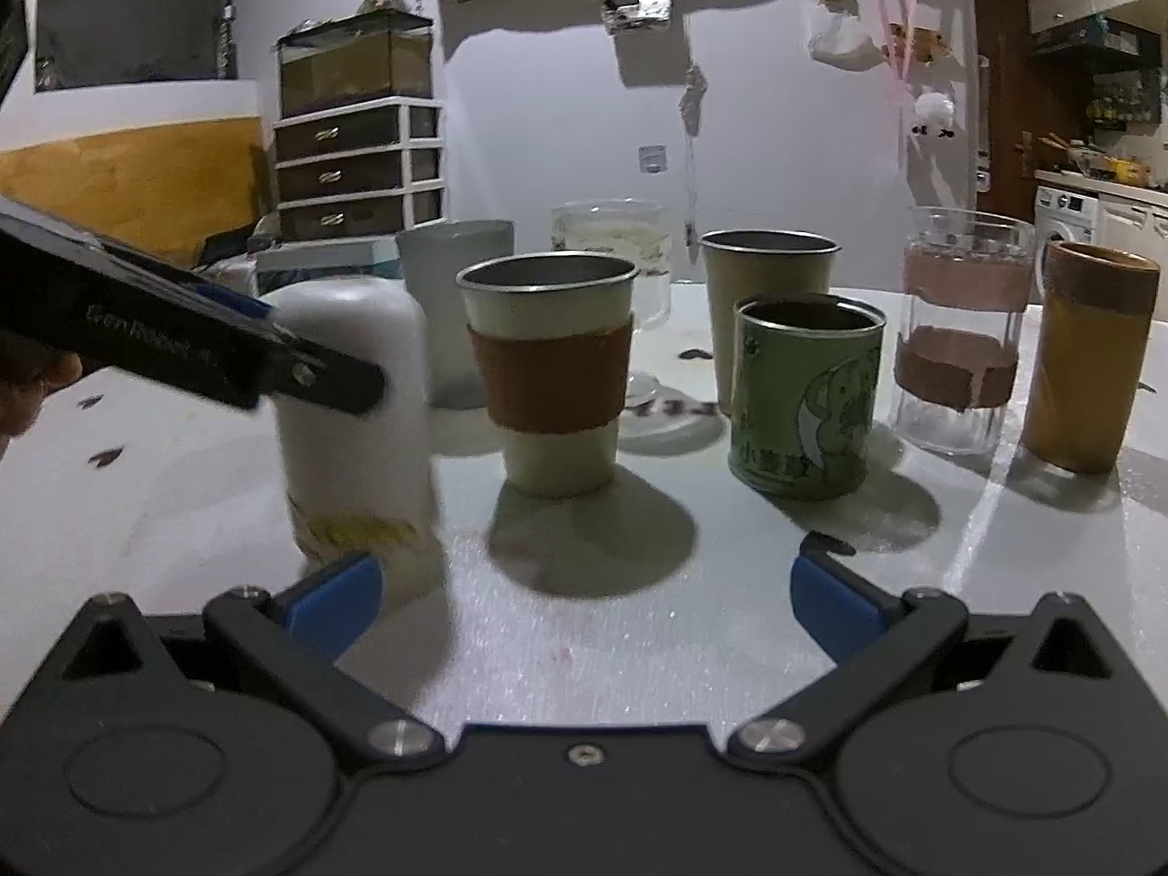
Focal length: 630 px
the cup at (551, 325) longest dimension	0.124 metres
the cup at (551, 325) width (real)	0.066 metres
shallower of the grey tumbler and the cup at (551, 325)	The cup
